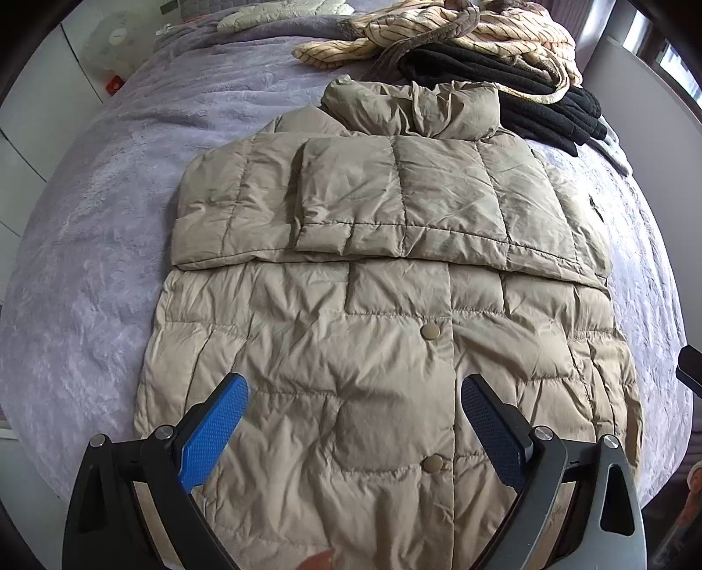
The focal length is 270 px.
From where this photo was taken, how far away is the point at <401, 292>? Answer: The distance from the camera to the point at <401, 292> is 220 mm.
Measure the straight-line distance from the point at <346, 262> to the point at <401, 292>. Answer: Measured point to point, the point at <346, 262> and the point at <401, 292> are 54 mm apart.
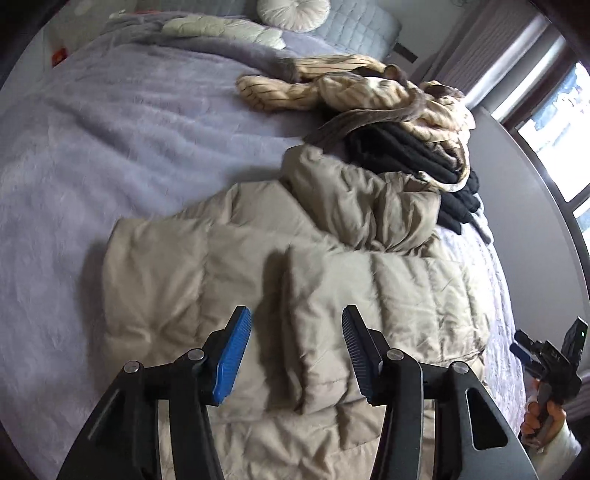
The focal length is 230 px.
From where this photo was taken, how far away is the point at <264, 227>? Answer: The distance from the camera to the point at <264, 227> is 214 mm.
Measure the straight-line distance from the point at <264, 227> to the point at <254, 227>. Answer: Measured point to point, the point at <264, 227> and the point at <254, 227> are 9 mm apart.
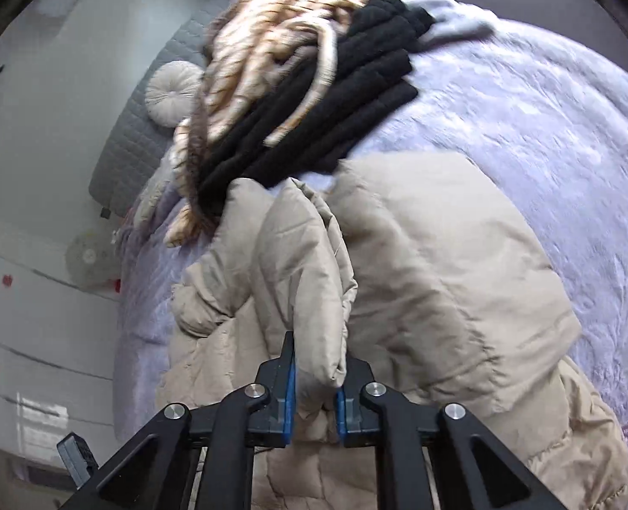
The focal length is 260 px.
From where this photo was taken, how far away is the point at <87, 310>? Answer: The distance from the camera to the point at <87, 310> is 1556 mm.
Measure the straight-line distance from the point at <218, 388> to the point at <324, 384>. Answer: Measured point to point, the point at <218, 388> and the point at <324, 384> are 216 mm apart.
